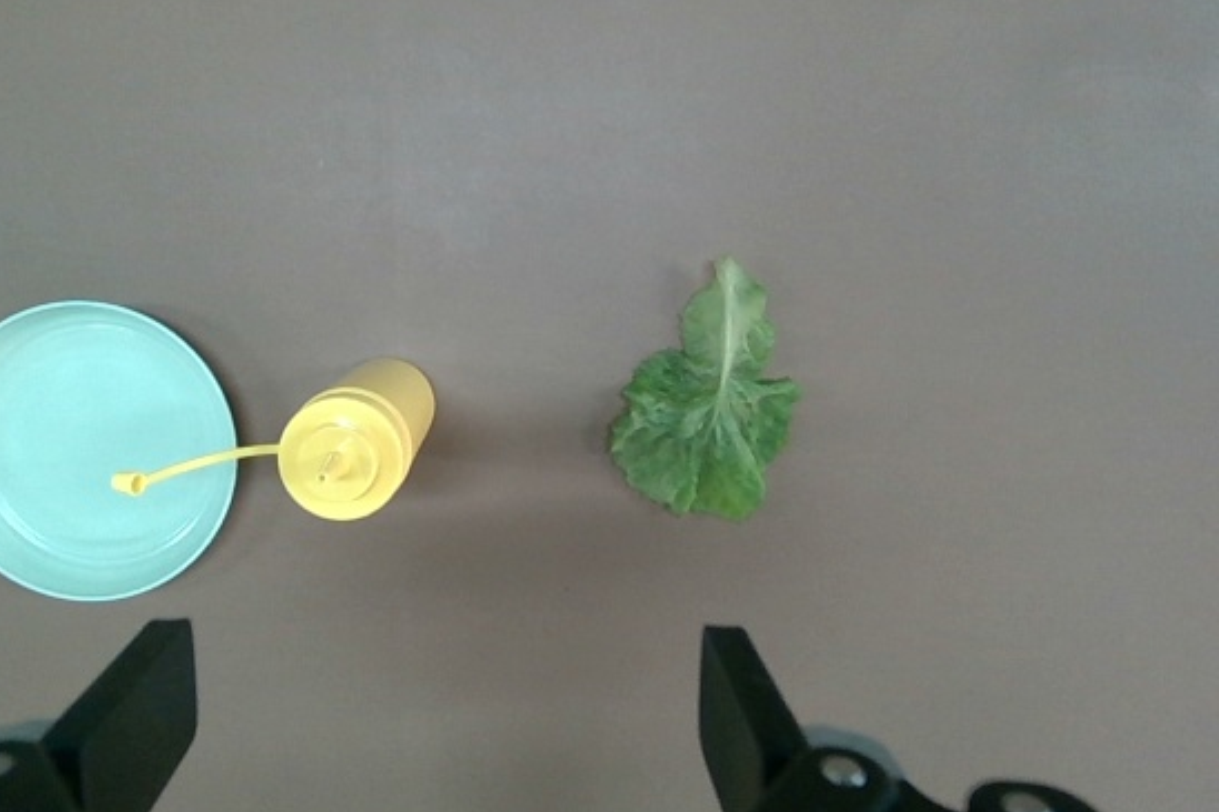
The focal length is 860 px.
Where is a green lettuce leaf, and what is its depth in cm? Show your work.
Location: (697, 432)
Opposite edges: (659, 501), (767, 322)
Apparent span = sqrt((767 - 659)^2 + (501 - 322)^2) = 209 px
True span: about 13.9 cm
Depth = focal length * true span / apparent span = 860 * 13.9 / 209 = 57.2 cm
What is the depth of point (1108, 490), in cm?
58.7
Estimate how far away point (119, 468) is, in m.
0.574
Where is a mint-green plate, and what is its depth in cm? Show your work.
Location: (74, 392)
Opposite edges: (83, 301), (83, 599)
Apparent span = 599 - 301 = 298 px
True span: about 19.8 cm
Depth = focal length * true span / apparent span = 860 * 19.8 / 298 = 57.1 cm
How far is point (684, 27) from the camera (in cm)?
56.1
